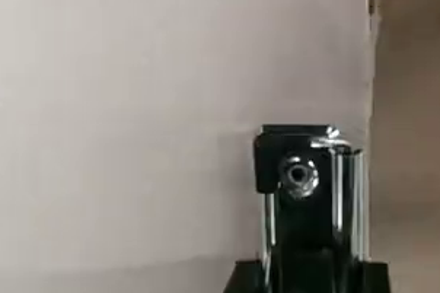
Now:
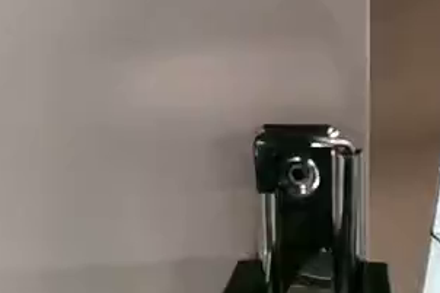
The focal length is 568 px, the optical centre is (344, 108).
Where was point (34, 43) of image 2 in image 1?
hidden
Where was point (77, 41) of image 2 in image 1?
hidden
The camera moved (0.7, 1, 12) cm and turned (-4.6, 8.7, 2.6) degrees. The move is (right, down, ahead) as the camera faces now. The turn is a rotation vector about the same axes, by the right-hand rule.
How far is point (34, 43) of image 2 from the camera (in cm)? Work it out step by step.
Match in image 1: hidden, so can't triangulate
Depth ≈ 15.0 cm
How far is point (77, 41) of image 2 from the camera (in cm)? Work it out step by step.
Match in image 1: hidden, so can't triangulate
Depth ≈ 15.0 cm
